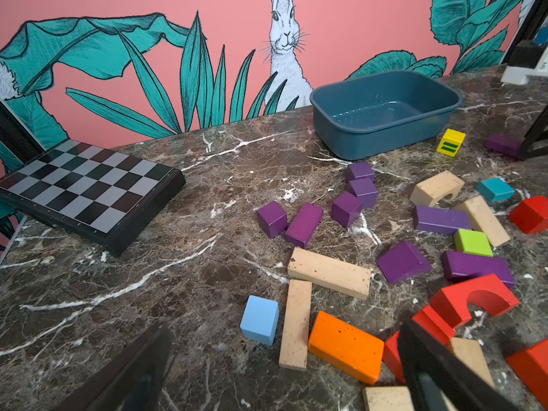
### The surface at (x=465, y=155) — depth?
~38.2 cm

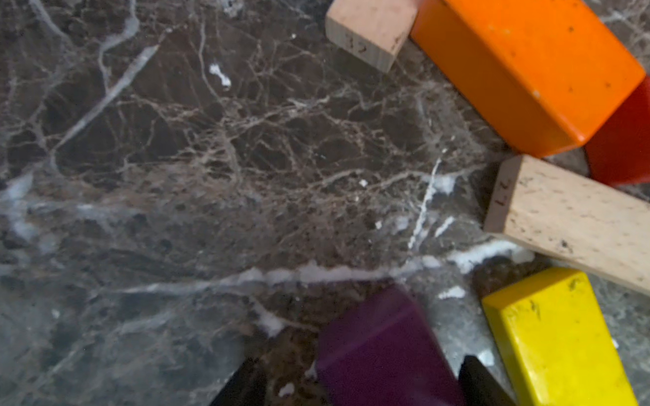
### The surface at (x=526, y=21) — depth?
~8.3 cm

